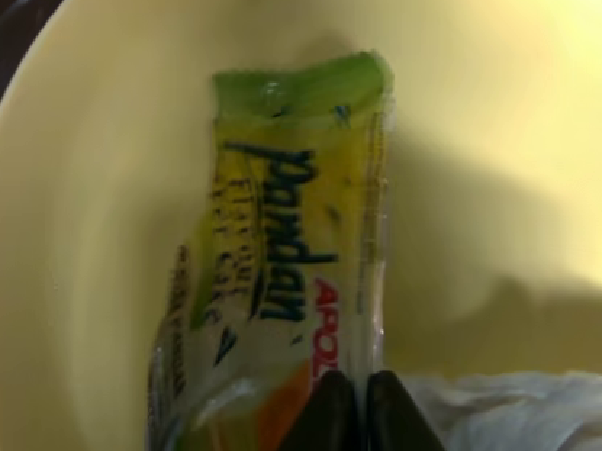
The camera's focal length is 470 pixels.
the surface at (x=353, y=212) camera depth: 10.5cm.
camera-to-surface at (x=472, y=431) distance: 8.6cm.
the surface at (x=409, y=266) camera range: 11.5cm.
